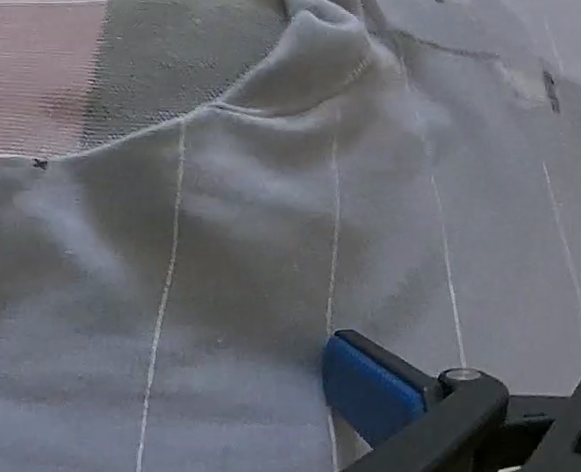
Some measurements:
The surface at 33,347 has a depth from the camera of 14.0 centimeters.
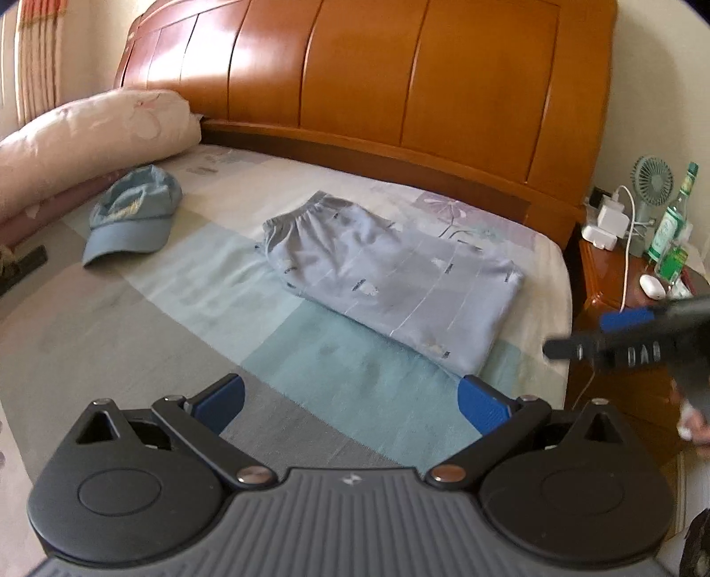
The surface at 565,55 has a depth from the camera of 36.6 centimeters.
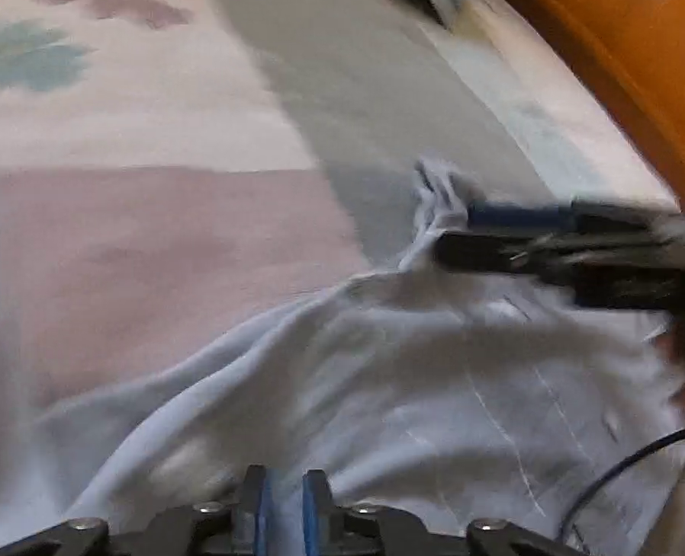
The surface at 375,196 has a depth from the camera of 30.6 centimeters.
